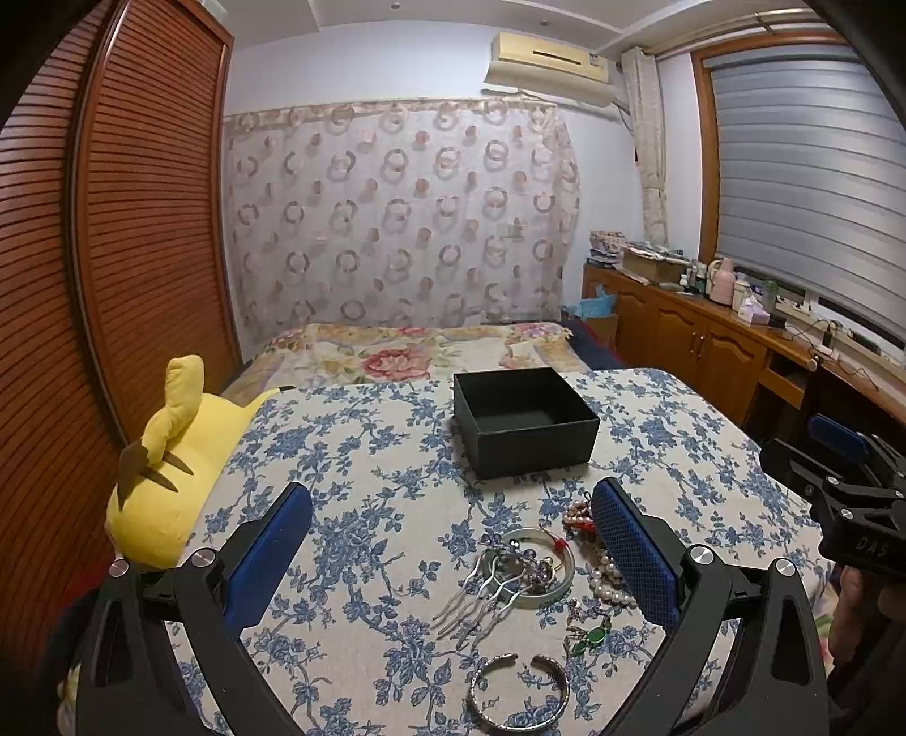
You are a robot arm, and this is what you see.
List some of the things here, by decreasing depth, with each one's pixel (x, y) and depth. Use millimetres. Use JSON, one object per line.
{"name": "cardboard box", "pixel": [604, 329], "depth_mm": 1937}
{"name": "cardboard box", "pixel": [657, 270], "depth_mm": 1577}
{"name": "wooden cabinet", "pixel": [677, 334], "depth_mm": 1462}
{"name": "pink thermos", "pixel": [723, 277], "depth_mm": 1298}
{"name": "wooden cabinet", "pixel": [730, 363], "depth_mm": 1134}
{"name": "black box", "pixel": [513, 422], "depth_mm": 425}
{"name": "jade bangle", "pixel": [537, 535], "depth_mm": 269}
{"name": "pearl bracelet", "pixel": [605, 580], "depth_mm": 222}
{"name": "green pendant necklace", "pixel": [580, 640], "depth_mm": 180}

